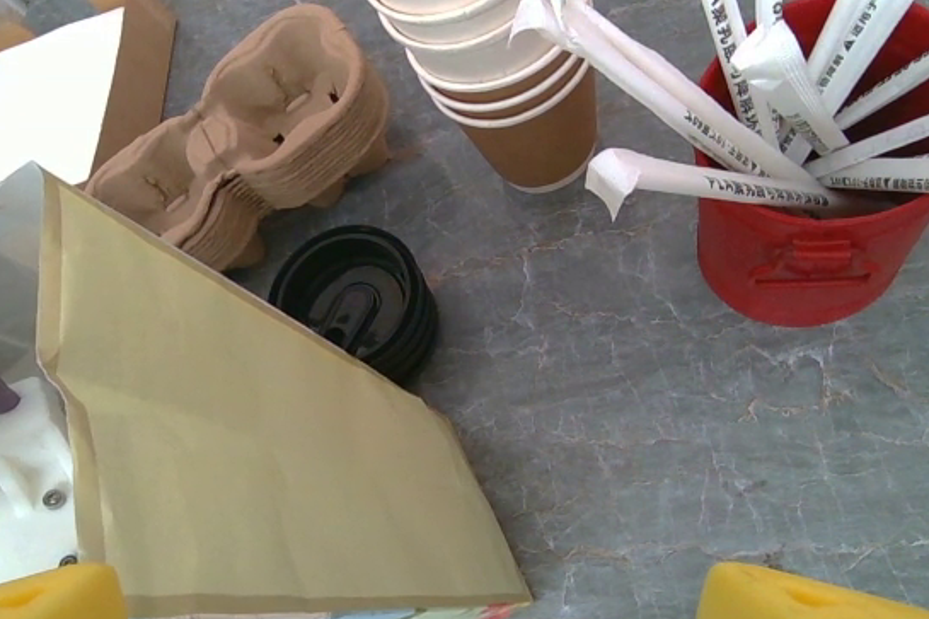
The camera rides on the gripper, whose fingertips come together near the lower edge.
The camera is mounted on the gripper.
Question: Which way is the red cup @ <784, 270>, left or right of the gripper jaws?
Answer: right

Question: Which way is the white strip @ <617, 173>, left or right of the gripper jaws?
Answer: right

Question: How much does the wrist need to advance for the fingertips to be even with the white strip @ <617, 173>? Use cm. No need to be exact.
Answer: 12 centimetres

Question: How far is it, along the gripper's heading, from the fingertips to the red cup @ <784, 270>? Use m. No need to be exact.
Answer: 0.18 metres

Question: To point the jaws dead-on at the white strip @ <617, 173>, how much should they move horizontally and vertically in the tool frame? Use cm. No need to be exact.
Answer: right by 6 centimetres / up by 3 centimetres

